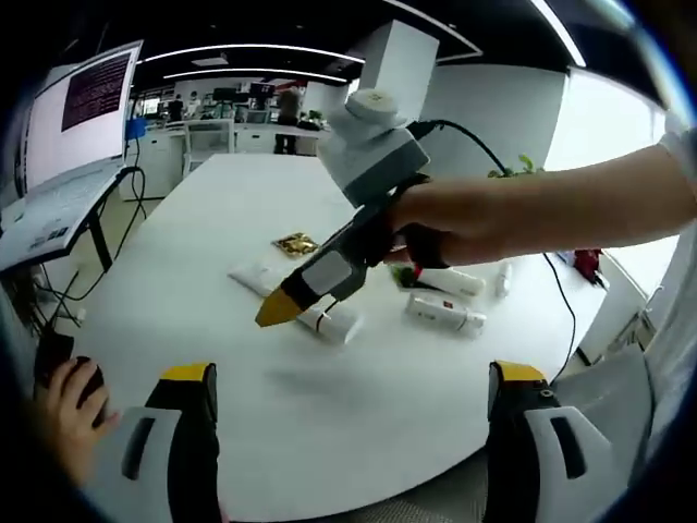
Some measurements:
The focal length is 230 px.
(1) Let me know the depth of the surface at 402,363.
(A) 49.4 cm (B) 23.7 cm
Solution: (B) 23.7 cm
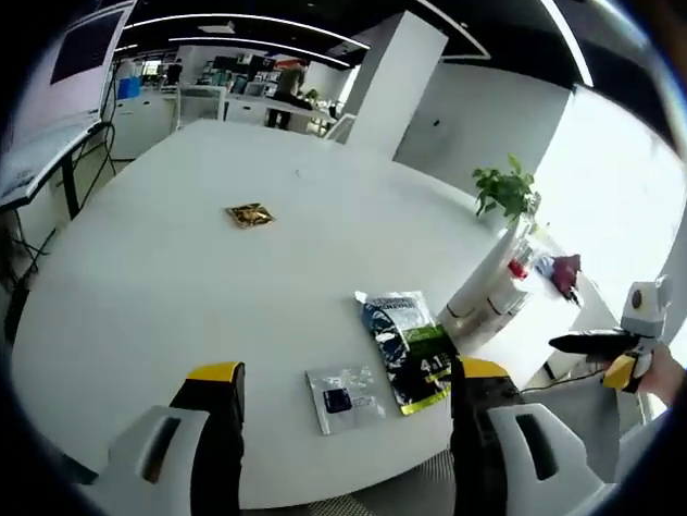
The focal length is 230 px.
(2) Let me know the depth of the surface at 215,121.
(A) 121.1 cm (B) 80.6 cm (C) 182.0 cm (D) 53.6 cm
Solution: (B) 80.6 cm
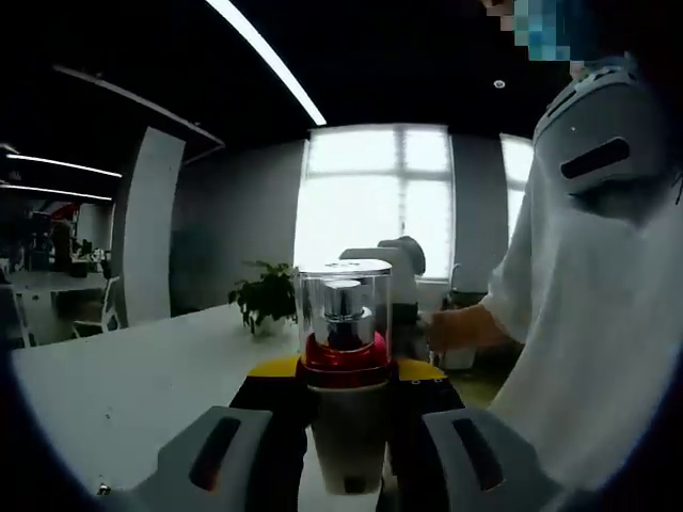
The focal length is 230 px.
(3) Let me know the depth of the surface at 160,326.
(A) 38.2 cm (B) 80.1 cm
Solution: (B) 80.1 cm
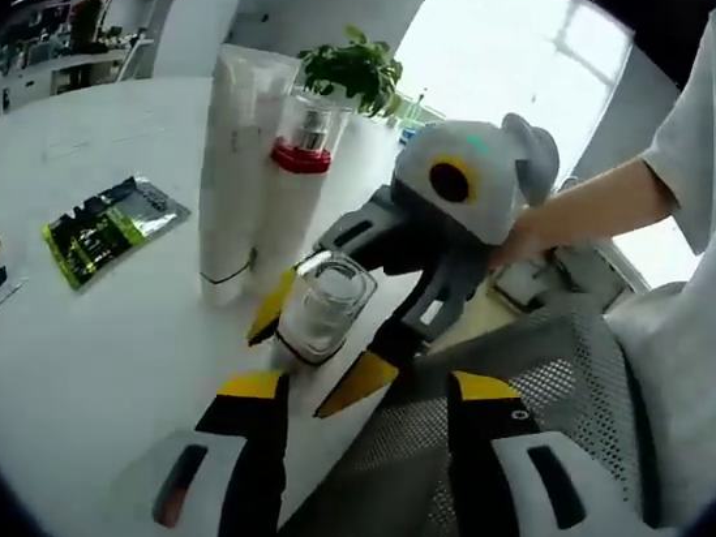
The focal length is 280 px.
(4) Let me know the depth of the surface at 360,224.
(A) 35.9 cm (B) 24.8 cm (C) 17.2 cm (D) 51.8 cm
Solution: (C) 17.2 cm
